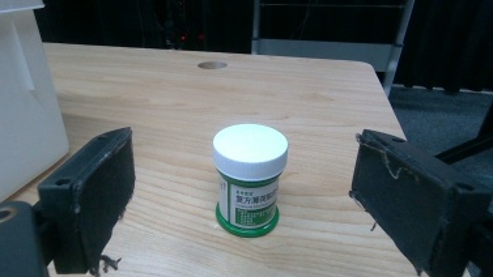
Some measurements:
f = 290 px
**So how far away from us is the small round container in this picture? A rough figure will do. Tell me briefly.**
From where the picture was taken, the small round container is about 0.15 m away.

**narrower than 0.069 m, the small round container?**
Yes.

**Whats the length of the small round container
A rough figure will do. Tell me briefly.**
The longest side of the small round container is approximately 0.07 m.

